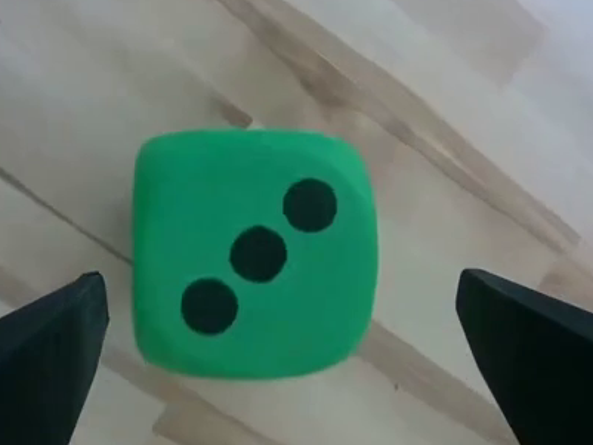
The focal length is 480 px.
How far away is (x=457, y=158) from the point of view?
25.1 centimetres

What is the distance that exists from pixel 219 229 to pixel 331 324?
0.046m

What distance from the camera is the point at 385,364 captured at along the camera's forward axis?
24.6 centimetres

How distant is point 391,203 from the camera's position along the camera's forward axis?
243mm

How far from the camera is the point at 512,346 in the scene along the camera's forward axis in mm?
94

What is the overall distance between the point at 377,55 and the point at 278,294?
0.475 feet

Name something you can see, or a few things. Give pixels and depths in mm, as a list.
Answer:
- green die (253, 256): 146 mm

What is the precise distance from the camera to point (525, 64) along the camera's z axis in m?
0.258

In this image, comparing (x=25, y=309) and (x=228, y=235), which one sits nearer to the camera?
(x=25, y=309)

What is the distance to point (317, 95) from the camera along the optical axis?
23.2cm

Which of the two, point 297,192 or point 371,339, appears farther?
point 371,339

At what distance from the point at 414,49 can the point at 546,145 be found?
87 millimetres

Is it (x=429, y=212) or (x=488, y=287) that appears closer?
(x=488, y=287)

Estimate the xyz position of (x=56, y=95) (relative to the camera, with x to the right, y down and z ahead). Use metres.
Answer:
(-0.106, -0.056, 0.203)

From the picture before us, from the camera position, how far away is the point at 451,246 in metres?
0.252

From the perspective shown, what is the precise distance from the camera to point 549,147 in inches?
10.37

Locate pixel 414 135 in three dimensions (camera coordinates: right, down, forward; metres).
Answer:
(0.058, -0.043, 0.245)

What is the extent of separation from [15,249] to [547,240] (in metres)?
0.263
